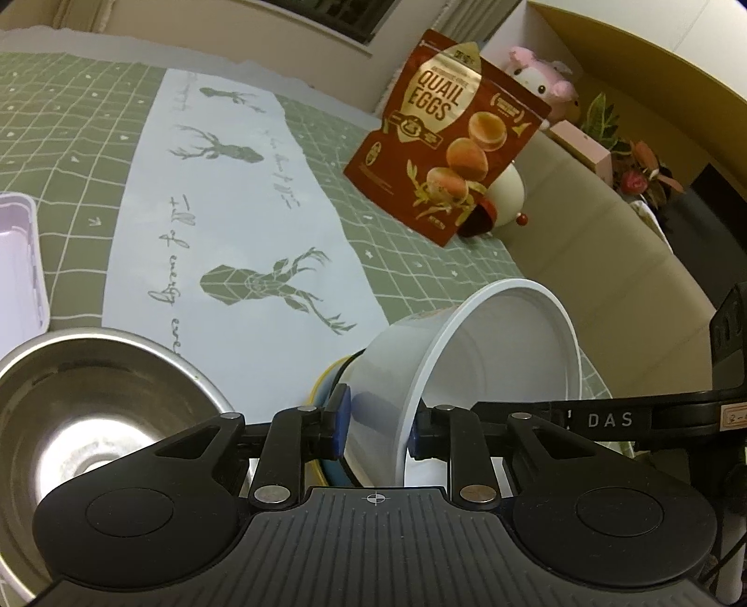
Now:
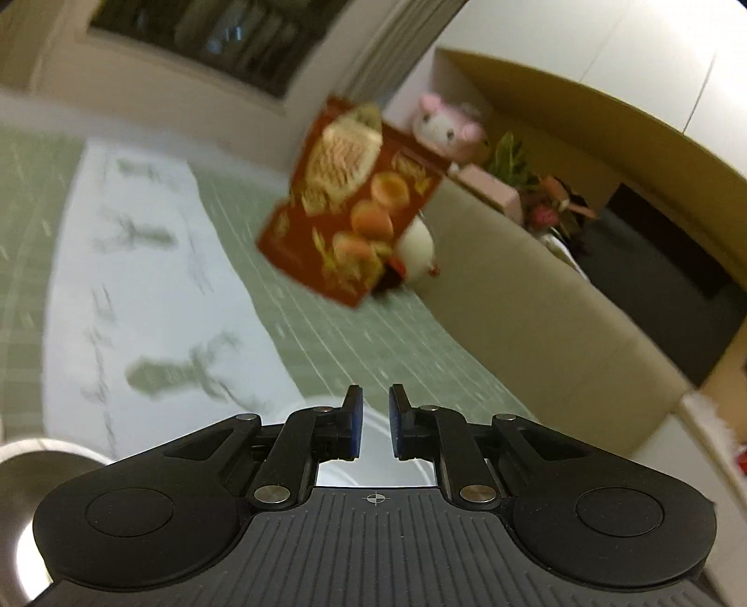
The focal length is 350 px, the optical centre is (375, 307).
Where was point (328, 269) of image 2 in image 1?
[420, 201]
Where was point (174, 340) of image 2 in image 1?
[257, 250]
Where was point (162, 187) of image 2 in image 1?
[248, 112]
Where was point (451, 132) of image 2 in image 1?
[542, 87]
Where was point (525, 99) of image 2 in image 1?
[617, 64]
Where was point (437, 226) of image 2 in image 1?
[527, 177]
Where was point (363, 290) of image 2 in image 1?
[452, 228]
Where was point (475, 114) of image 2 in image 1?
[567, 72]
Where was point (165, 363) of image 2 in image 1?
[246, 272]
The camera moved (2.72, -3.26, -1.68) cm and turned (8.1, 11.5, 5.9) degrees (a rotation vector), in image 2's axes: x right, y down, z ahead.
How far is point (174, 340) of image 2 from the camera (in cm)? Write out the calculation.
Match in image 1: (257, 250)
Lens distortion: too large to triangulate
Depth by eye: about 34.7 cm
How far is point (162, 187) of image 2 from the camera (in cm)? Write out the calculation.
Match in image 1: (248, 112)
Lens distortion: too large to triangulate
Depth by eye: about 60.5 cm
